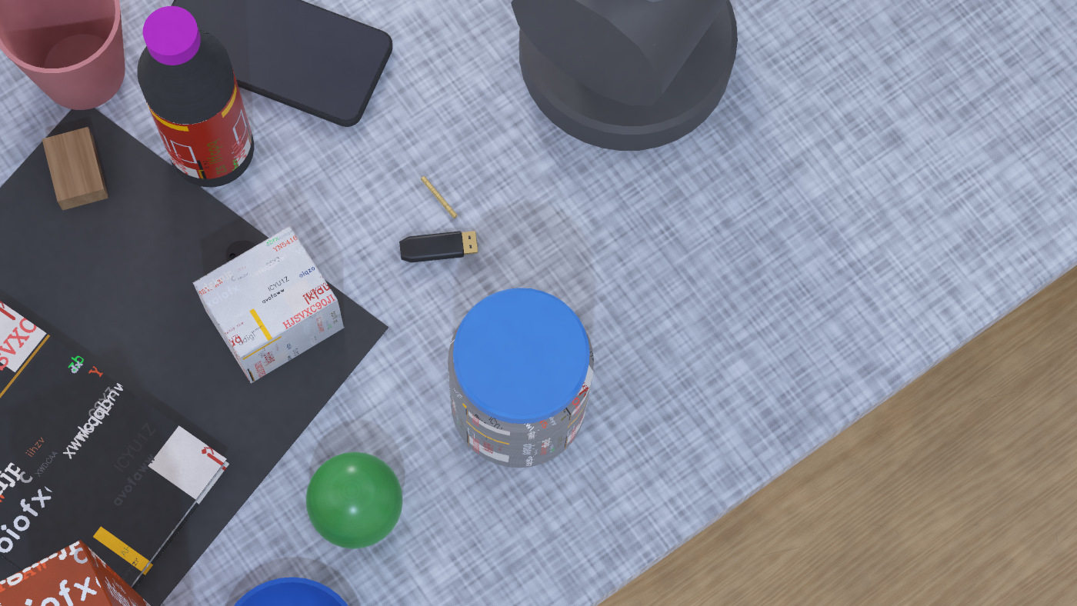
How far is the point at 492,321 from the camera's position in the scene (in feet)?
3.596

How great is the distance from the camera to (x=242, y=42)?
1.260 metres

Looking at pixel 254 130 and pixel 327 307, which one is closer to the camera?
pixel 327 307

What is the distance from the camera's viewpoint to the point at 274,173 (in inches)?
48.93

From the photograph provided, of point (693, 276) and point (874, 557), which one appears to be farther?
point (874, 557)

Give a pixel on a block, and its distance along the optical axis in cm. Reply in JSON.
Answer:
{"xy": [75, 168], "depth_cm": 122.2}

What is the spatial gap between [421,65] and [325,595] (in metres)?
0.350

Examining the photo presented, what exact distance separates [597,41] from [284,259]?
225mm

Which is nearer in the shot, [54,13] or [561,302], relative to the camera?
[561,302]

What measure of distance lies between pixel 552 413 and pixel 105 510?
0.281 metres

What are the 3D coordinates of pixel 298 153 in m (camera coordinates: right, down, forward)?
(-0.152, -0.095, 1.247)

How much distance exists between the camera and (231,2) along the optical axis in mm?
1269

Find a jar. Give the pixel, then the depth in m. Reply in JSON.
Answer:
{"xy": [519, 377], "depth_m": 1.087}

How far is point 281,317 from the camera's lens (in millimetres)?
1151

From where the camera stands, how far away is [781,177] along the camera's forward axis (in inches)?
49.24

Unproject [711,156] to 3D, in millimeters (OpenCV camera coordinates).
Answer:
(110, -94, 1254)

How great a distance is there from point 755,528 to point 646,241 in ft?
2.040

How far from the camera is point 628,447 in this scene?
1.195 metres

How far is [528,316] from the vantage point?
109.7cm
